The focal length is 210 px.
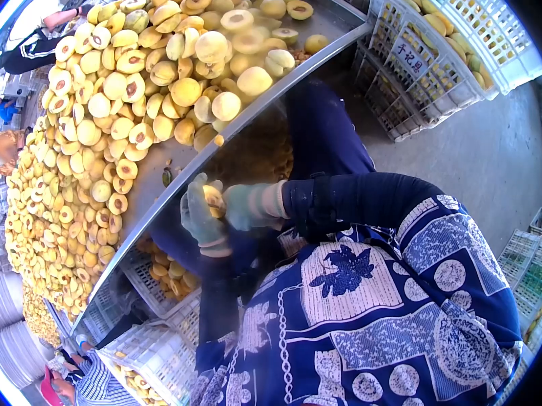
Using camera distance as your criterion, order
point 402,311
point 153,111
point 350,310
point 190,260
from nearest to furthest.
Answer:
point 402,311 → point 350,310 → point 153,111 → point 190,260

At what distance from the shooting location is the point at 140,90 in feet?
1.117

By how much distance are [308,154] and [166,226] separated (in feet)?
1.179

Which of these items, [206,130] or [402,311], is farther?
[206,130]

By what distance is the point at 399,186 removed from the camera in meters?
0.206

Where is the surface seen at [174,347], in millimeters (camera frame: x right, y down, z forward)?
(-358, 565, 594)

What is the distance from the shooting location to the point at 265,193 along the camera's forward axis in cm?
29.4

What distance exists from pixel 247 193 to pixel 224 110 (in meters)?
0.166

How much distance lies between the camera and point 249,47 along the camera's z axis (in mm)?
328

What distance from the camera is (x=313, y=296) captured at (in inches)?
8.27

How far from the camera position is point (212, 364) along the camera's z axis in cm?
22.1

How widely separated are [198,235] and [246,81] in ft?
0.952

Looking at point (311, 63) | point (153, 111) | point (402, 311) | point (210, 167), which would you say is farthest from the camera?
point (210, 167)

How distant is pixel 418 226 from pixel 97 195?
685 millimetres

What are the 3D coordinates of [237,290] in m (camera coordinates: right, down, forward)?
(-0.060, 0.161, 0.354)

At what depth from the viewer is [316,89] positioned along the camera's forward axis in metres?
0.372

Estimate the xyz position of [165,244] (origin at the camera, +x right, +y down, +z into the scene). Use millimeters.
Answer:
(-254, 101, 452)

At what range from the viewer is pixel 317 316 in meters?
0.182

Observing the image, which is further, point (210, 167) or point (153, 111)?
point (210, 167)

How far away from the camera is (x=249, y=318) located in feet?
0.809

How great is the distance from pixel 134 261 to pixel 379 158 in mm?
1135

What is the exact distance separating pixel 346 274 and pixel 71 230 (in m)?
0.776

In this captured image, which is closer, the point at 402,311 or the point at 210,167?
the point at 402,311
